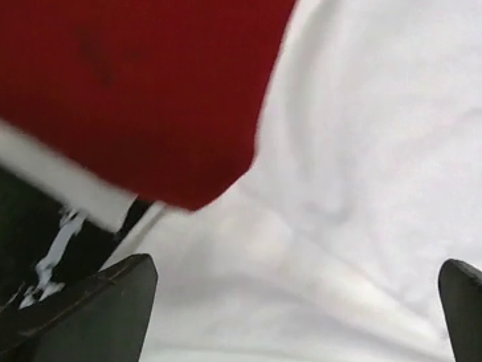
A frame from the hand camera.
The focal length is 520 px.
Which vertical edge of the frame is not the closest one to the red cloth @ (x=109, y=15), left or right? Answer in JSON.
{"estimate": "right"}

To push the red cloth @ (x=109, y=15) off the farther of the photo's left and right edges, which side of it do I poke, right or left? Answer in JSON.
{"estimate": "left"}

